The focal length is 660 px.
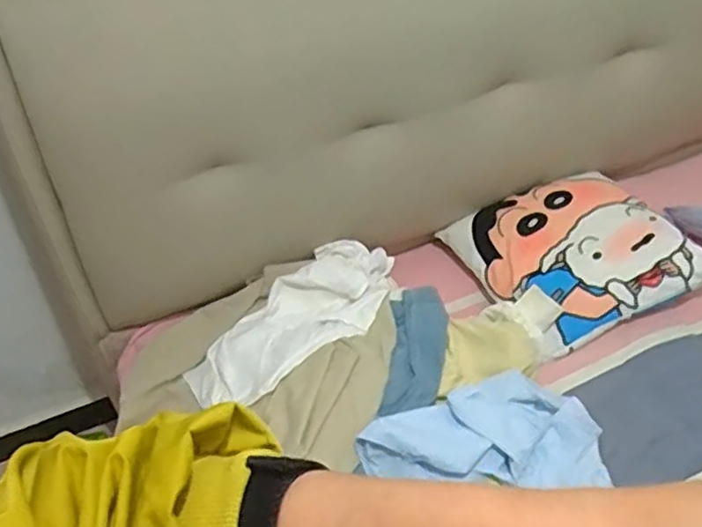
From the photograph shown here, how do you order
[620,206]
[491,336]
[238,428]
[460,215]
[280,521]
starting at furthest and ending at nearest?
[460,215] → [620,206] → [491,336] → [238,428] → [280,521]

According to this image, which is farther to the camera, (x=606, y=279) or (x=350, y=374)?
(x=606, y=279)

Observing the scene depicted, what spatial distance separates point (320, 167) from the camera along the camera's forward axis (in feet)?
4.124

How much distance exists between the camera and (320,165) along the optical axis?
1.256 m

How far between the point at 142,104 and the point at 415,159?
0.528 metres

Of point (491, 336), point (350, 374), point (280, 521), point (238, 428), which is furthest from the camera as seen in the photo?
point (491, 336)

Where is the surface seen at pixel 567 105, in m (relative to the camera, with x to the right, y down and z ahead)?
(0.450, -0.330, 1.419)

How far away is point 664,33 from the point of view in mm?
1435

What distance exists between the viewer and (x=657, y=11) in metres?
1.392

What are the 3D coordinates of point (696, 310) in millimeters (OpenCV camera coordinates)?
(647, 89, 1295)

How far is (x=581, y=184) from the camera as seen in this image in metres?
1.389

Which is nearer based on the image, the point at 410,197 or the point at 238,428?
the point at 238,428

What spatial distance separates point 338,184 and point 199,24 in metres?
0.388

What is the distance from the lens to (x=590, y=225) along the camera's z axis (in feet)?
4.301

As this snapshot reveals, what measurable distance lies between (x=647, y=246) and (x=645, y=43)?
1.496 feet

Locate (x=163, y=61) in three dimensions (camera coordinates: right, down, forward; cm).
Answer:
(-30.6, -33.0, 106.7)

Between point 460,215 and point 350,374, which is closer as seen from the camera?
point 350,374

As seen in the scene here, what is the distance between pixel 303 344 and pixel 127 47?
1.829ft

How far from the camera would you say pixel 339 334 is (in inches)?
44.81

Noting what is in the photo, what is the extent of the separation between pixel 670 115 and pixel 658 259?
502 mm

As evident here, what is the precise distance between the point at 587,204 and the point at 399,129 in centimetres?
40.5

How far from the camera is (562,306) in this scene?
1230 millimetres

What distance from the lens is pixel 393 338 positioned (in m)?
1.134
